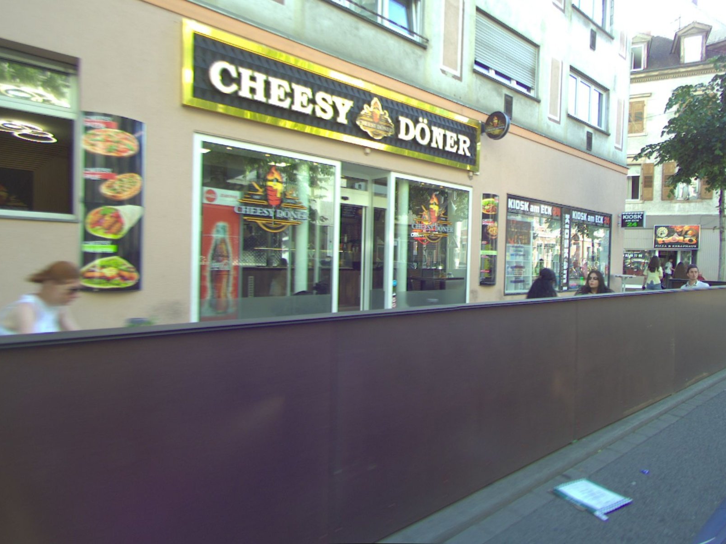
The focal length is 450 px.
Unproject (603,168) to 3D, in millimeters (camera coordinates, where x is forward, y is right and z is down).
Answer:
(13191, 7255, -3008)

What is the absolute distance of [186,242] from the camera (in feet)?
19.5

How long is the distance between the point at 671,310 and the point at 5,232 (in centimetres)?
734

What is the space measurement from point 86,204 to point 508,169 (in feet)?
27.3

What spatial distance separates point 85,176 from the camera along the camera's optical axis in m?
5.22

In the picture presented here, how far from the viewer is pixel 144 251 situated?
5623mm

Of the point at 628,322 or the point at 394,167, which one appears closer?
the point at 628,322

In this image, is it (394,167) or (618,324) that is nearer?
(618,324)

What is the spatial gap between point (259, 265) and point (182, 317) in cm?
338

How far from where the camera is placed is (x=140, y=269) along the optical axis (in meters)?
5.60

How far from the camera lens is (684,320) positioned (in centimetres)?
542

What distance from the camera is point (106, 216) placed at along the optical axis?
5267 millimetres

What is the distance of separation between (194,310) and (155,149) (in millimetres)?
2003

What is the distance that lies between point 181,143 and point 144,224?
1.09 metres

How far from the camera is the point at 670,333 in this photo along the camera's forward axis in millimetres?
5128

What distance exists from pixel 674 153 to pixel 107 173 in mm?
11645

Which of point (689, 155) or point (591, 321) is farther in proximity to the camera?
point (689, 155)

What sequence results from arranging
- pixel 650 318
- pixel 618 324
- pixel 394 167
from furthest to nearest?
pixel 394 167 > pixel 650 318 > pixel 618 324

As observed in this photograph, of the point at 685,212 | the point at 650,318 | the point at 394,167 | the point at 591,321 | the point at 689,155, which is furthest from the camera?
the point at 685,212

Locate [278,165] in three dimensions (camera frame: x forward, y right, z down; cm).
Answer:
(659, -121, -149)

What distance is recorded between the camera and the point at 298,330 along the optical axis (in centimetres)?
702

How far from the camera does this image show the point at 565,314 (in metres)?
3.57

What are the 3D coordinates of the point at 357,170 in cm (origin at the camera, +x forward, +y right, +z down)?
(837, -10, -182)
